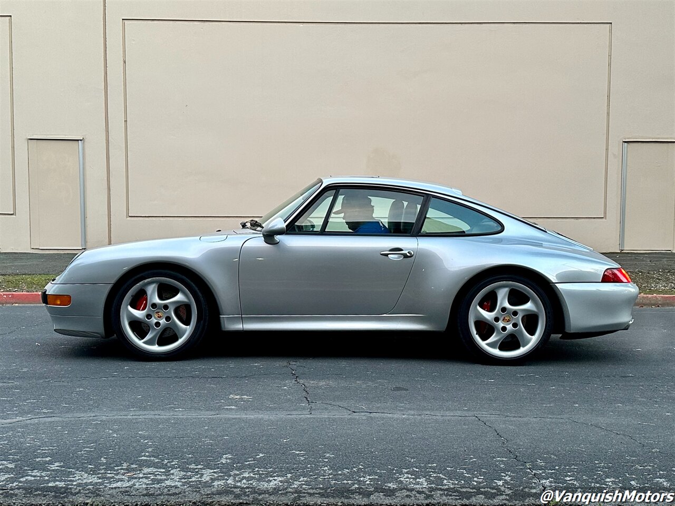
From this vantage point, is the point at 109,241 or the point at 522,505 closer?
the point at 522,505

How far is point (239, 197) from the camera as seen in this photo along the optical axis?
1459cm

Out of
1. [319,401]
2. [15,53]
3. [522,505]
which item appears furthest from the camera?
[15,53]

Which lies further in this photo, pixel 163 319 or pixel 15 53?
pixel 15 53

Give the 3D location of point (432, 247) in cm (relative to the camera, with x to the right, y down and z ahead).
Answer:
(72, -4, 590)

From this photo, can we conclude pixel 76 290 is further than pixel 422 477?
Yes

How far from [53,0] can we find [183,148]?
3.57 meters

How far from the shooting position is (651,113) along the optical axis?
1451 cm

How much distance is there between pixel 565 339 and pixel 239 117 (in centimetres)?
927

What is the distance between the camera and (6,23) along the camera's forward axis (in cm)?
1432

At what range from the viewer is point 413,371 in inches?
227

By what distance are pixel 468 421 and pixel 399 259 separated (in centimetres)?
170

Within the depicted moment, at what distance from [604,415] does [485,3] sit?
11230 millimetres

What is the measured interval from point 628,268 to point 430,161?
4.19m

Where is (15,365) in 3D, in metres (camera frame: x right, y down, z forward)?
(-2.44, 0.85, 5.92)

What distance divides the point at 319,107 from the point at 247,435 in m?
11.0

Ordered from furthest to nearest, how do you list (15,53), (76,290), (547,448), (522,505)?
(15,53) > (76,290) > (547,448) > (522,505)

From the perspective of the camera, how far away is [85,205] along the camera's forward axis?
14.6m

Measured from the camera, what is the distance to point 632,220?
14.6 meters

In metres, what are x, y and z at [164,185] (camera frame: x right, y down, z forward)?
(-3.21, -1.26, 14.53)

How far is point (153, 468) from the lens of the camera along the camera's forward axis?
3.63m

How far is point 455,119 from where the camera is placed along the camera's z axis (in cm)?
1451

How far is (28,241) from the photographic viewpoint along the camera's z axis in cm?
1459
